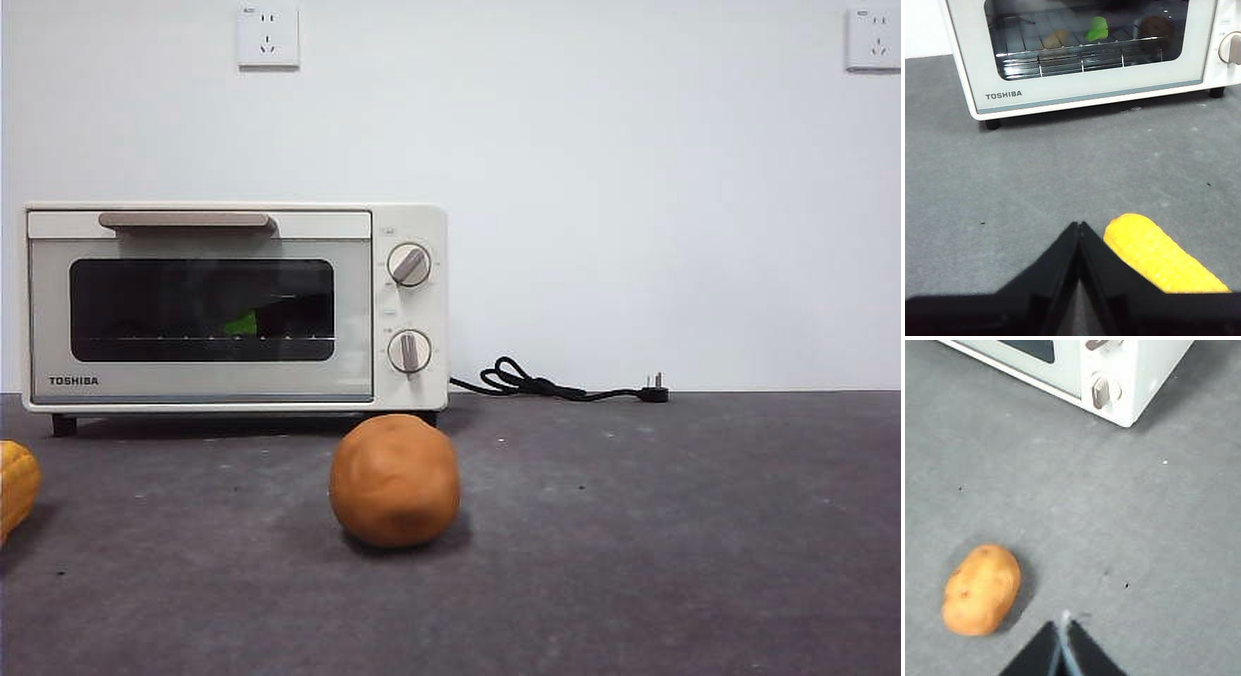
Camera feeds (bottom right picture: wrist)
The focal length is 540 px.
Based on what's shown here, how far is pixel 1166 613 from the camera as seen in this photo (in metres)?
0.518

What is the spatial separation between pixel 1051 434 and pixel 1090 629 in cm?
23.7

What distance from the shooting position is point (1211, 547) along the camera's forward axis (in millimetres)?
551

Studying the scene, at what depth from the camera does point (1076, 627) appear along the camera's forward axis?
121mm

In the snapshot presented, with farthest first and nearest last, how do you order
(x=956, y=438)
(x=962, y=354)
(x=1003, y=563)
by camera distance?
(x=962, y=354), (x=956, y=438), (x=1003, y=563)

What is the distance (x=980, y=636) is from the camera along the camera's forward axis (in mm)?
514

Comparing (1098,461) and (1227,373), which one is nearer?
(1098,461)

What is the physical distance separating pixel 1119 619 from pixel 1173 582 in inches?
2.62

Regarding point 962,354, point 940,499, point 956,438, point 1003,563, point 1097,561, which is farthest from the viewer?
point 962,354

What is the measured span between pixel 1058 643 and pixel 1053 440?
0.524 metres

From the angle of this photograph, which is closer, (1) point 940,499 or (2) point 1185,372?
(1) point 940,499

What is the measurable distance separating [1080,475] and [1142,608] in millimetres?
167

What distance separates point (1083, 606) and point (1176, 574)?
99 millimetres

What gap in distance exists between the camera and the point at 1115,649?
50.3 centimetres

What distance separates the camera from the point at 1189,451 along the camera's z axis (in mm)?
612

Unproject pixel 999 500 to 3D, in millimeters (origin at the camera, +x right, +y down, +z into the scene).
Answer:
(-81, -8, 589)

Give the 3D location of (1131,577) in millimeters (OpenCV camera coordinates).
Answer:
(59, 70, 538)

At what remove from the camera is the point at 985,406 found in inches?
25.79

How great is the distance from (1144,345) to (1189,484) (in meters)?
0.160

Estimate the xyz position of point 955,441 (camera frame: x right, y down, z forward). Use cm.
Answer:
(-13.7, -7.7, 63.0)

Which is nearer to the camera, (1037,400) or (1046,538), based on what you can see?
(1046,538)

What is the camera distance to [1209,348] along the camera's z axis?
68.8 centimetres

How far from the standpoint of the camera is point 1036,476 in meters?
0.602
